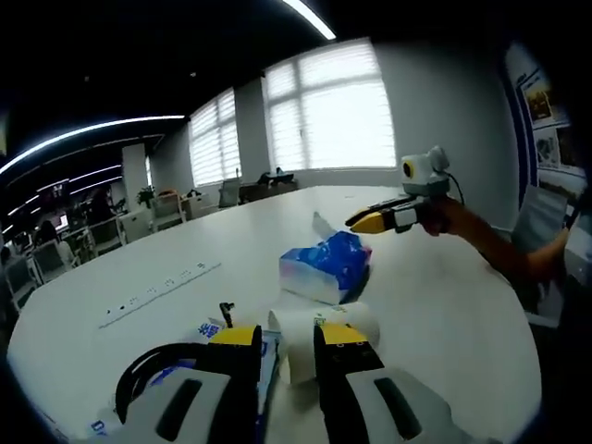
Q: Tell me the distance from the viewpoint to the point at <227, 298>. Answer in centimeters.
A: 28.3
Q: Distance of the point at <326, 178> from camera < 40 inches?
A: No
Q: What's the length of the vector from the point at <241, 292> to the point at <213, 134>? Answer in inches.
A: 178.6
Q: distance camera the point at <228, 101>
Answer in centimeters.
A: 325.8
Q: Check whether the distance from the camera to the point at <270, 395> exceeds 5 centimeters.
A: Yes
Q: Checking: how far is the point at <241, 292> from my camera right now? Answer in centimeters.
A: 29.6
